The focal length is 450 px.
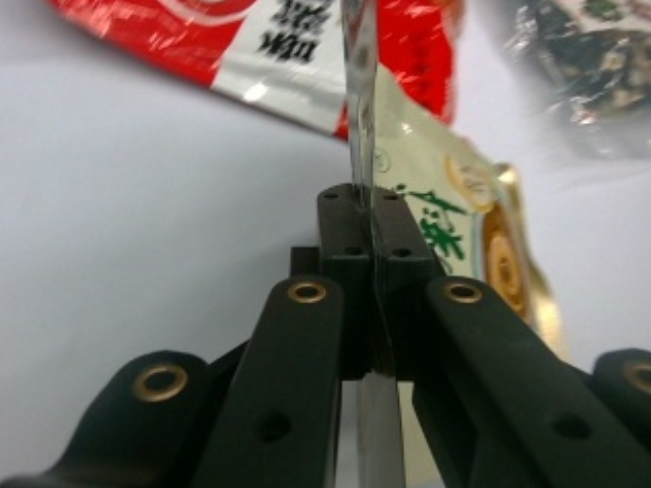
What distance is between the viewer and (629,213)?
0.819 ft

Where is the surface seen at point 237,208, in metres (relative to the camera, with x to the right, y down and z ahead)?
(-0.035, -0.014, 0.180)

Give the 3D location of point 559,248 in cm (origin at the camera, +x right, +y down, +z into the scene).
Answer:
(11.7, 0.2, 22.3)

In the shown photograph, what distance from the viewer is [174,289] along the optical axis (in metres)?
0.159

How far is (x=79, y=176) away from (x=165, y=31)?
77 mm

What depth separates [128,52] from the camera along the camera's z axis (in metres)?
0.196

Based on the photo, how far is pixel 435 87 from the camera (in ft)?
0.709

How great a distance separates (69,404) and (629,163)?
30.2 cm

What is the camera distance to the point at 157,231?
6.54 inches

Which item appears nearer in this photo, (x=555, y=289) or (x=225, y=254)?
(x=225, y=254)

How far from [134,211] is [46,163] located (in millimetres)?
37

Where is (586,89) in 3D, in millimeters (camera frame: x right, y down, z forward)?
(150, -89, 255)

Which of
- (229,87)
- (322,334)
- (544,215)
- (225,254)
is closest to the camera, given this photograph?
(322,334)

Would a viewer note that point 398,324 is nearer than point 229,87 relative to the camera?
Yes

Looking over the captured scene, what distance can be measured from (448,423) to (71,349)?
0.122 meters

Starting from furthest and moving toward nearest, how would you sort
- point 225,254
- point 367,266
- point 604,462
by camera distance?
point 225,254
point 367,266
point 604,462

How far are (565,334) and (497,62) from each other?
0.168 m

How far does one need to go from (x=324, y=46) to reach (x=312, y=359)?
0.618ft

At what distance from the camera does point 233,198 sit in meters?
0.181

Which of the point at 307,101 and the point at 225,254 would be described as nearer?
the point at 225,254

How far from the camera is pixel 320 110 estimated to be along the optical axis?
205 mm

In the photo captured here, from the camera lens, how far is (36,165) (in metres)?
0.163

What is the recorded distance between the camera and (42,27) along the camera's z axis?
189mm
